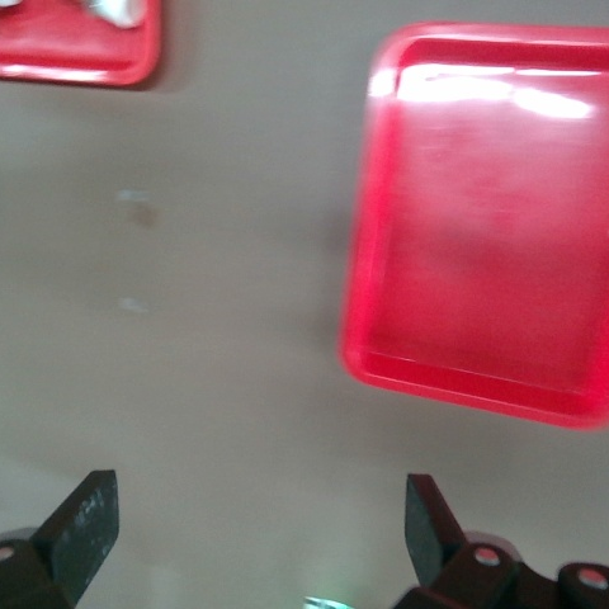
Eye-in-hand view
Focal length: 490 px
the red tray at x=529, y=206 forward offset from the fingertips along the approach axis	28.8cm.
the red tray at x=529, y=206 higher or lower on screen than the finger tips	Higher.
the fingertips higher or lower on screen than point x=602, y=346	Lower.
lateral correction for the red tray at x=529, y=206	Right.
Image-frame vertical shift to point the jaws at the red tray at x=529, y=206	Up.
